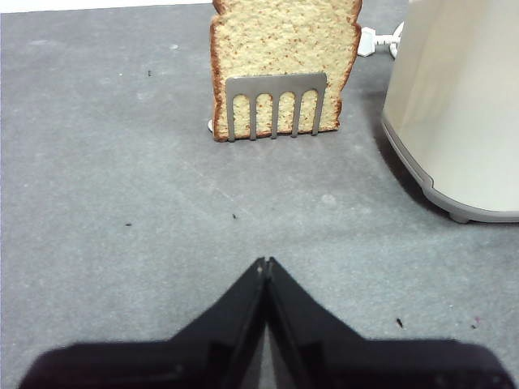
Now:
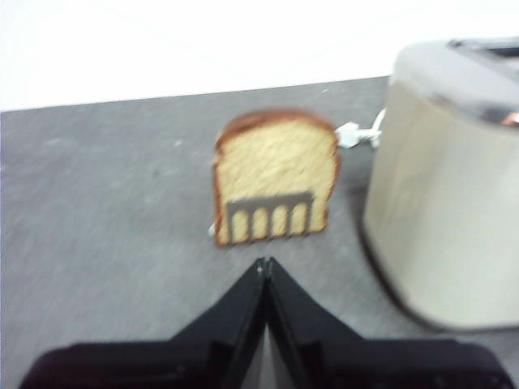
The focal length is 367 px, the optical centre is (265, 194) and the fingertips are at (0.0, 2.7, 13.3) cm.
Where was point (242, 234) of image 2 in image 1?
[243, 127]
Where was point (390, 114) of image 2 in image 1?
out of view
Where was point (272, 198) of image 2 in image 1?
[280, 78]
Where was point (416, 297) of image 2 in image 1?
[441, 185]
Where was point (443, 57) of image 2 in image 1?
out of view
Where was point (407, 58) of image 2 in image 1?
out of view
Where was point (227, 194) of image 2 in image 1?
[227, 70]
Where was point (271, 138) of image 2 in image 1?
out of view
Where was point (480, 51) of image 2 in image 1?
out of view
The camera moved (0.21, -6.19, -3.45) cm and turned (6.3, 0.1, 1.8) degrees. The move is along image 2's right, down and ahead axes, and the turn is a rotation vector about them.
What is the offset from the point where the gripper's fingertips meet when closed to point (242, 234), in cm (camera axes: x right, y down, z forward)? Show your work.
In image 1: (243, 127)
Lens distortion: small
Corrected for the turn = (243, 127) rotated by (-6.3, -0.1, -1.8) degrees = (241, 169)
Disparity in y = 169 - 234 = -65 px
Pixels from centre = 169 - 194 = -25 px
Depth = (focal length × move down - pixels from centre × move ahead) / disparity = (367 × (-6.19) - (-25) × (-3.45)) / (-65) = (-2271.73 - 86.25) / (-65) = -2357.98 / (-65) = 36.3 cm
Right of the camera = (x - centre x) × depth / focal length = (242 - 265) × 36.3 / 367 = -2.3 cm
Down from the camera = (y - centre y) × depth / focal length = (234 - 194) × 36.3 / 367 = 4.0 cm
From the fingertips = (right, down, depth) - fingertips = (-2.3, 4.0, 36.3) - (0.0, 2.7, 13.3) = (-2.3, 1.3, 23.0) cm
Between the fingers? no
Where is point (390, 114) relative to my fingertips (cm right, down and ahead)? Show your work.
In image 1: out of view, so can't triangulate
Depth by eye ≈ 27.9 cm
Right of the camera = (x - centre x) × depth / focal length = (390 - 265) × 27.9 / 367 = 9.5 cm
Down from the camera = (y - centre y) × depth / focal length = (114 - 194) × 27.9 / 367 = -6.1 cm
From the fingertips = (right, down, depth) - fingertips = (9.5, -6.1, 27.9) - (0.0, 2.7, 13.3) = (9.5, -8.8, 14.6) cm
Between the fingers? no
